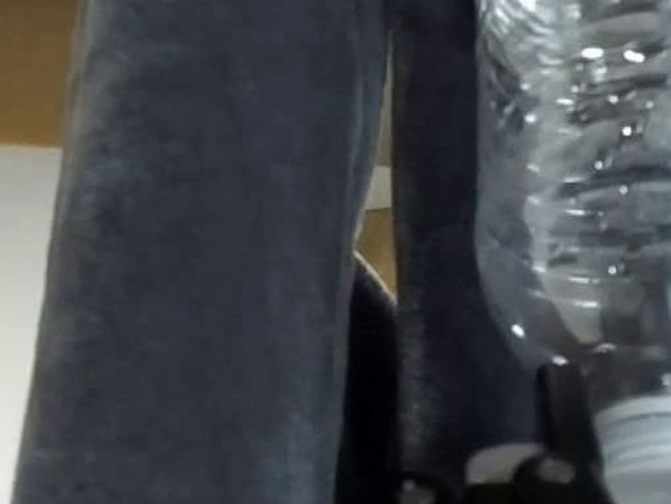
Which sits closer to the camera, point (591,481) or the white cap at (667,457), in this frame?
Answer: point (591,481)
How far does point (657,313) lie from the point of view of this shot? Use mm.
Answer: 156
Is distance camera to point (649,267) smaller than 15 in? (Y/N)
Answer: Y.
